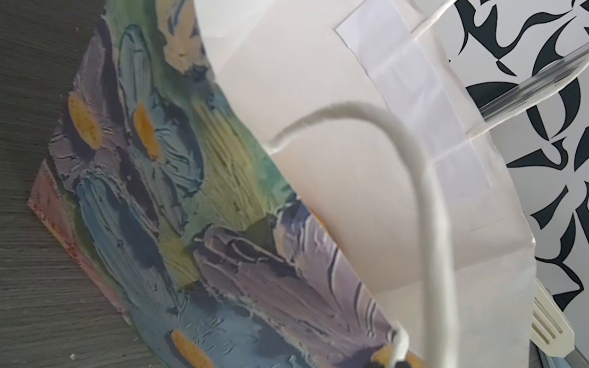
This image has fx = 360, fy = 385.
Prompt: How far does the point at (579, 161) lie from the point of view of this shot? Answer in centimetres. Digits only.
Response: 70.0

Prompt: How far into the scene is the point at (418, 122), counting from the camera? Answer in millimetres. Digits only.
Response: 220

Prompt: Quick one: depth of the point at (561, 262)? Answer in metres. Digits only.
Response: 0.729

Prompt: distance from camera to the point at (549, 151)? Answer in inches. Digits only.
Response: 29.6

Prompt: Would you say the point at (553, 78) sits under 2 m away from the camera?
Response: Yes

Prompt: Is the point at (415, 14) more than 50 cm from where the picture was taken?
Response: No

